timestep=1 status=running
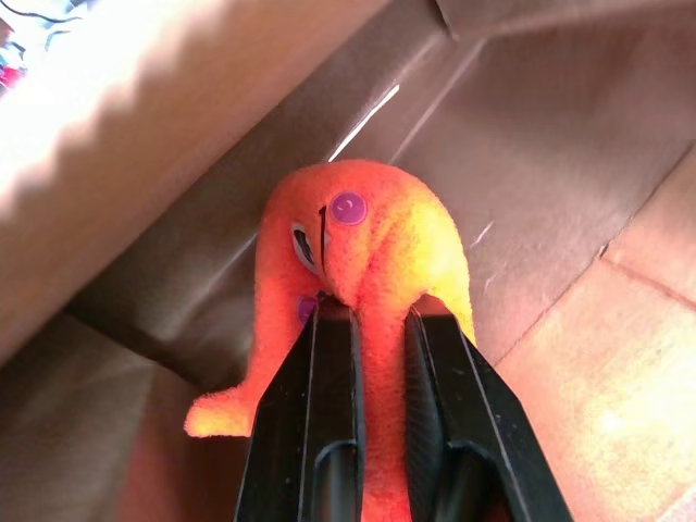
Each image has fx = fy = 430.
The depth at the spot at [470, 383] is 2.7 inches.
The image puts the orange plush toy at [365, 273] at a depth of 3.5 inches.
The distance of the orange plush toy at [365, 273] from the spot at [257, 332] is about 1.7 inches.
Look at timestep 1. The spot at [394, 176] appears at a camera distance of 3.9 inches.
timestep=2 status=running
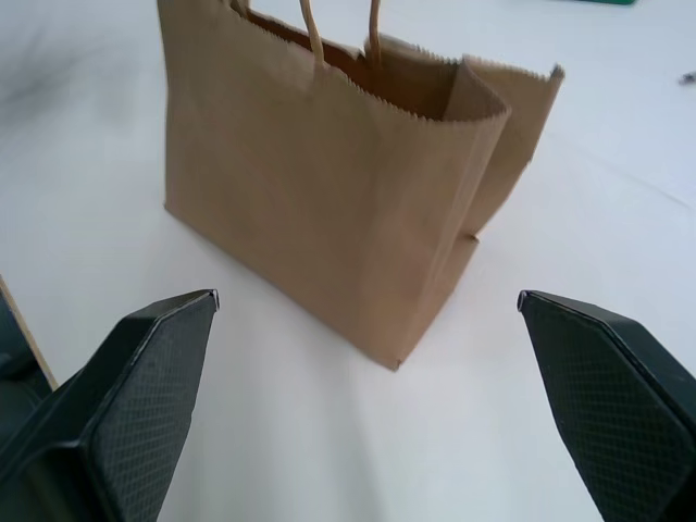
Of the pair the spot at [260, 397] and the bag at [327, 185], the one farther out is the spot at [260, 397].
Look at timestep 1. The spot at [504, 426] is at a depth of 2.5 inches.
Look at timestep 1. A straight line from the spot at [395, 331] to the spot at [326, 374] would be 0.7 inches long.
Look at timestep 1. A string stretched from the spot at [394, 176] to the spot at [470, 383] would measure 2.0 inches.
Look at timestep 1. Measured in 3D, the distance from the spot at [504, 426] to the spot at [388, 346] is 1.0 inches.
